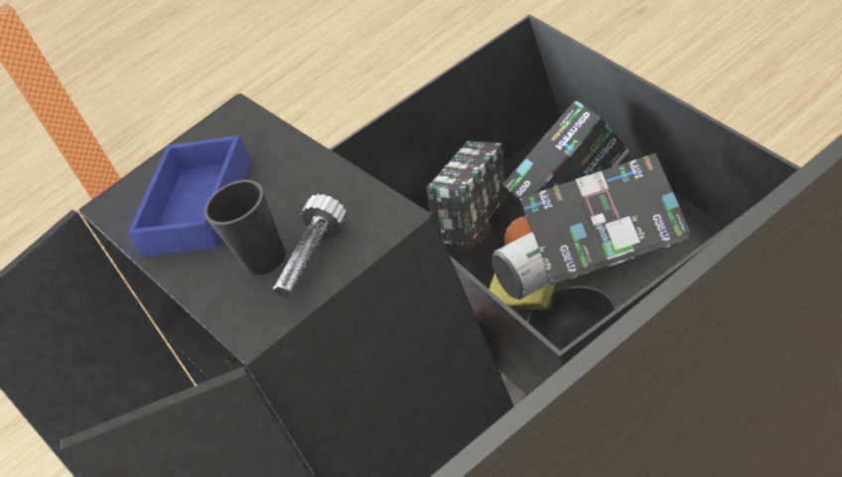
I need the actual distance from the tray seen at (187, 195) to the box seen at (568, 153), not the on-screen one. Answer: I get 1.9 feet.
Report the point-to-point distance between the book seen at (605, 219) and the bolt seen at (319, 226). Answer: Just about 1.6 feet.
camera to the spot at (593, 104) longer than camera to the book seen at (605, 219)? Answer: yes
What's the camera's distance to the spot at (107, 50)? Answer: About 15.3 feet from the camera.
the depth at the tray seen at (187, 195)? Answer: The tray seen at (187, 195) sits about 5.2 feet away.
How far away from the viewer does the spot at (478, 30) sit? Answer: 13.2 feet from the camera.
depth from camera for the box seen at (568, 153) Answer: It's 6.2 feet away.
What's the difference between how far the spot at (667, 205) is and how far the spot at (143, 437) is from the camera? Answer: By about 1.2 feet.
